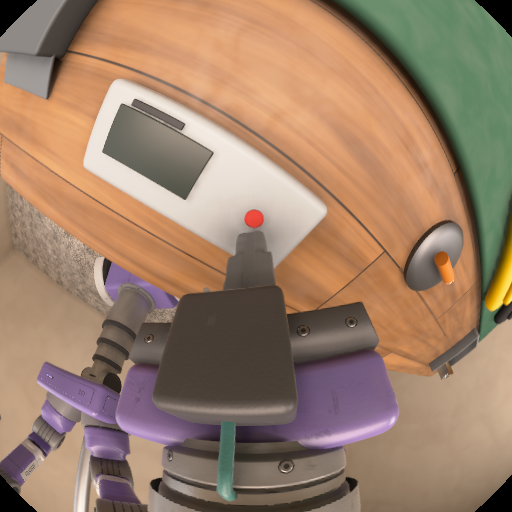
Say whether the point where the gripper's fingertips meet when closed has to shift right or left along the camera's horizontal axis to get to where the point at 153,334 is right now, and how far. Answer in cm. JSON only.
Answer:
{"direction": "left", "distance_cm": 4.0}

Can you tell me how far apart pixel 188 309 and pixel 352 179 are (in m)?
0.18

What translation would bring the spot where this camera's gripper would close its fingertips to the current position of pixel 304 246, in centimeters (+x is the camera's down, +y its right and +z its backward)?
(-0.3, 5.3, -5.0)

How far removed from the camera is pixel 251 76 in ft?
0.38

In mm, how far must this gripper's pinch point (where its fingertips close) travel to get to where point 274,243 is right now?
27

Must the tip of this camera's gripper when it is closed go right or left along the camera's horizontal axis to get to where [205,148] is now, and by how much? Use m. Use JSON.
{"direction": "left", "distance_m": 0.034}

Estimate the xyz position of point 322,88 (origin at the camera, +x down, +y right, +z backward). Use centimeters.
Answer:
(-13.5, 5.4, -11.8)

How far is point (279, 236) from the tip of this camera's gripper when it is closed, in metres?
0.03

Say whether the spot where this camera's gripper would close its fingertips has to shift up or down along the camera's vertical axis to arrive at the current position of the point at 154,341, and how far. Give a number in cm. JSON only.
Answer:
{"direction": "down", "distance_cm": 4.1}

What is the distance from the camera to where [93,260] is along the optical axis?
1.13 metres

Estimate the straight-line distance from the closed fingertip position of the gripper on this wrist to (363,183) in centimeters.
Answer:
12.2

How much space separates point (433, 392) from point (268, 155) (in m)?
2.84

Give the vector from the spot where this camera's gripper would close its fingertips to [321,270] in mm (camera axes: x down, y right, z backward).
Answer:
(24, 79, -70)

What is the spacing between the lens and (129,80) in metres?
0.10

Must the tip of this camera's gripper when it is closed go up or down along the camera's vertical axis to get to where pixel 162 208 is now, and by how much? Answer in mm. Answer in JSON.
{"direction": "up", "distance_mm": 33}

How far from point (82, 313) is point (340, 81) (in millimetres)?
2189

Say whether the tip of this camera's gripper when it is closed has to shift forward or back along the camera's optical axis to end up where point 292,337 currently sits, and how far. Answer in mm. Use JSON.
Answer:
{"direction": "back", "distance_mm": 94}

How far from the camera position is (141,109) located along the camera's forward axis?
4.11 inches

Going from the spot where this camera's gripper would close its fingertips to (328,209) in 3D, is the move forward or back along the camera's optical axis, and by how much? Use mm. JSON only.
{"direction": "forward", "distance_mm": 25}

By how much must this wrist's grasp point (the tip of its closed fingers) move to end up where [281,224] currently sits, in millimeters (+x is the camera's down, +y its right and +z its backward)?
(-19, 23, -9)
